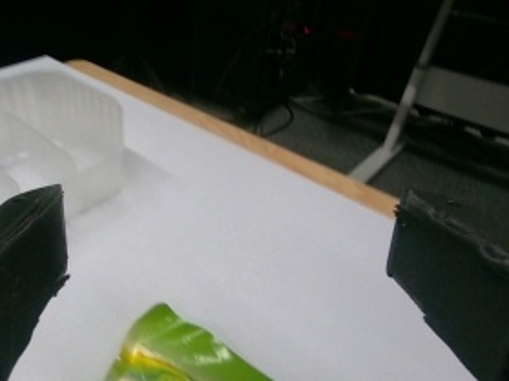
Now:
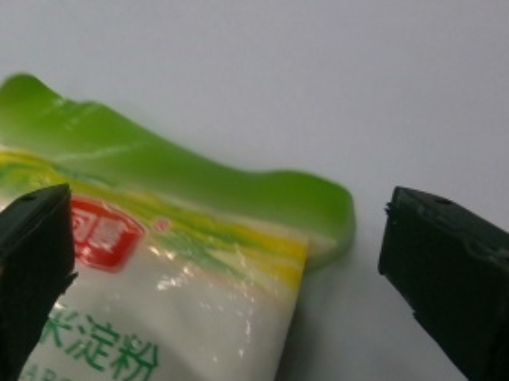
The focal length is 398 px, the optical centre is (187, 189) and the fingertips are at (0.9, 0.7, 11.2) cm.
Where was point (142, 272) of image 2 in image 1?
out of view
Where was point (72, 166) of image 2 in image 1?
[194, 375]
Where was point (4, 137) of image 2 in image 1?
[145, 341]
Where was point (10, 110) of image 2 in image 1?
[150, 324]
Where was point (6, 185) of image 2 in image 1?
out of view
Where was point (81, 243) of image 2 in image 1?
out of view
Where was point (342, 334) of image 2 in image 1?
out of view
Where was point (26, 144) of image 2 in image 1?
[160, 350]
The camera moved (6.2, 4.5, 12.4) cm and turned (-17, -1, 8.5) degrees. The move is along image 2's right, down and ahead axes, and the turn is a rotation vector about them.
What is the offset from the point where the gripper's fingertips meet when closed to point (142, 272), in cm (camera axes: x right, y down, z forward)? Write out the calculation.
Match in image 1: out of view, so can't triangulate
Depth by eye ≈ 11.3 cm
Right of the camera = (x − centre x) × depth / focal length = (142 − 187) × 11.3 / 398 = -1.3 cm
Down from the camera = (y − centre y) × depth / focal length = (272 − 189) × 11.3 / 398 = 2.4 cm
From the fingertips = (right, down, depth) − fingertips = (-1.3, 2.4, 11.3) − (0.9, 0.7, 11.2) = (-2.2, 1.7, 0.1) cm
If I closed now, would that point be between the fingertips? maybe
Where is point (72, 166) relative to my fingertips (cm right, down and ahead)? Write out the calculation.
Match in image 1: (194, 375)
Lens distortion: small
Corrected for the turn = (194, 375) rotated by (17, 1, -8.5) degrees = (217, 243)
Parallax in x = 217 − 72 = 145 px
Pixels from centre = 217 − 187 = 30 px
Depth = (focal length × move right − pixels from centre × move ahead) / parallax = (398 × 6.2 − 30 × 12.4) / 145 = (2467.6 − 372) / 145 = 2095.6 / 145 = 14.5 cm
Right of the camera = (x − centre x) × depth / focal length = (72 − 187) × 14.5 / 398 = -4.2 cm
Down from the camera = (y − centre y) × depth / focal length = (166 − 189) × 14.5 / 398 = -0.8 cm
From the fingertips = (right, down, depth) − fingertips = (-4.2, -0.8, 14.5) − (0.9, 0.7, 11.2) = (-5.1, -1.5, 3.3) cm
If I closed now, would that point be between the fingertips? no
